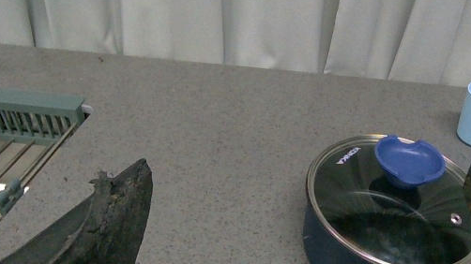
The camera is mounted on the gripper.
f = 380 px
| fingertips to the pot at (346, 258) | 24.7 centimeters. |
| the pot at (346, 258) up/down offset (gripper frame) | Down by 20.4 centimeters. |
